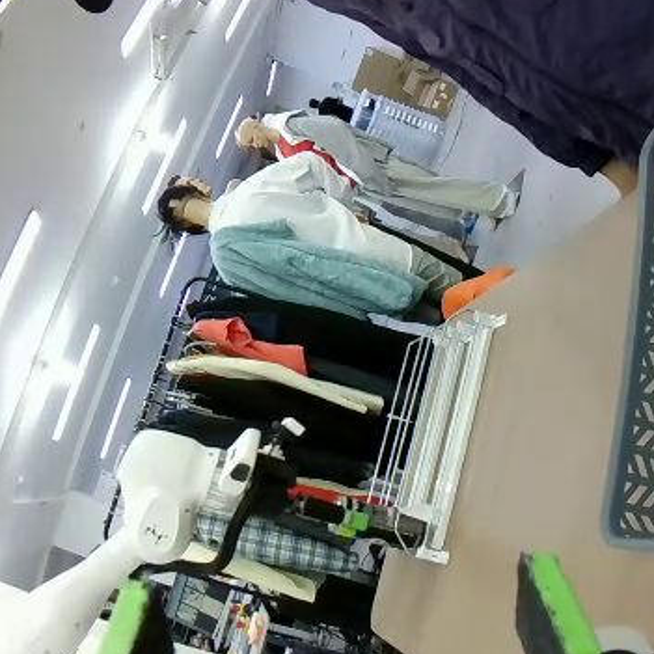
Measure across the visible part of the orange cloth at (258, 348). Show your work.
Actual size ≈ 35.7 cm
Opposite edges: (197, 320), (306, 370)
Size in pixels = √((306 − 197)² + (370 − 320)²) = 120 px
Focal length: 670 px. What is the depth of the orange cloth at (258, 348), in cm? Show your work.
Distance from the camera = focal length × actual size ÷ size in pixels = 670 × 35.7 ÷ 120 = 199.3 cm
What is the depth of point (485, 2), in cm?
63.6
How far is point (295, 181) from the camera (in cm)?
234.3
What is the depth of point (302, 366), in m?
2.024
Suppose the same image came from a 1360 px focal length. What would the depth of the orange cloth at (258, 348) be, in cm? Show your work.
Distance from the camera = focal length × actual size ÷ size in pixels = 1360 × 35.7 ÷ 120 = 404.6 cm
